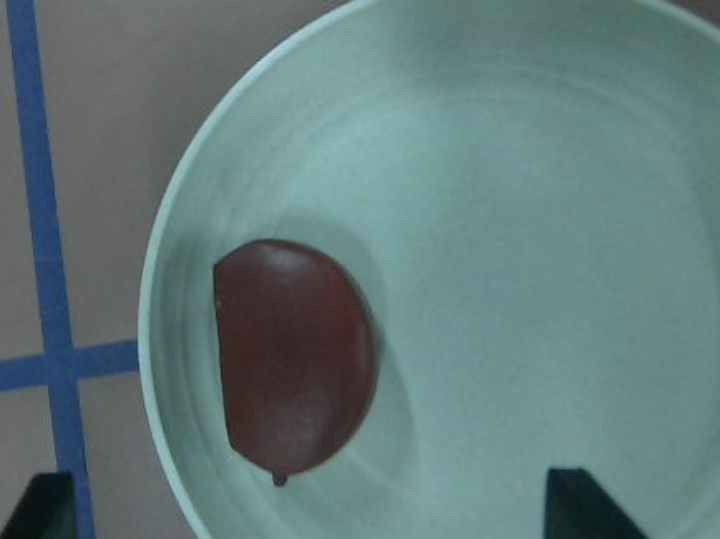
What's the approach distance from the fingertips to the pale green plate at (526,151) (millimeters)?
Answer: Something like 76 millimeters.
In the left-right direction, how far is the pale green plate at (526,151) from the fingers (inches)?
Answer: 2.8 inches to the right, more or less.
